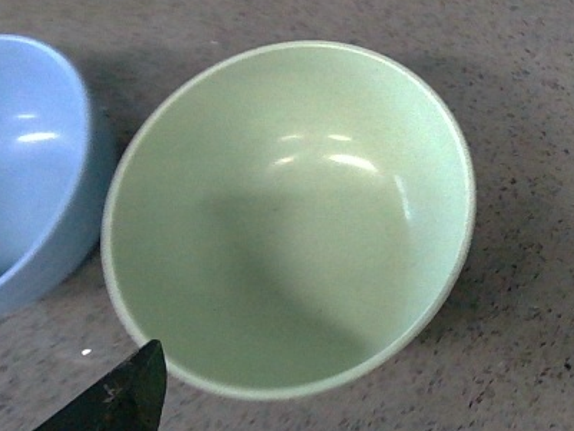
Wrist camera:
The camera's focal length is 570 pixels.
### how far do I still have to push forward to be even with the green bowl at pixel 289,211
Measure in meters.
Close to 0.152 m.

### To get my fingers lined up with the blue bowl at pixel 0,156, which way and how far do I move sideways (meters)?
Best guess: 0.187 m left.

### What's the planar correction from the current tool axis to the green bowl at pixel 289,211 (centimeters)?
You'd move 3.1 cm left and 5.3 cm down.

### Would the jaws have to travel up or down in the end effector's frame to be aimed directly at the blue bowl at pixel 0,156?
Go down.

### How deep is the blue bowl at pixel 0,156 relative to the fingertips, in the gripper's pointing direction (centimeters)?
About 20.0 cm, forward only.

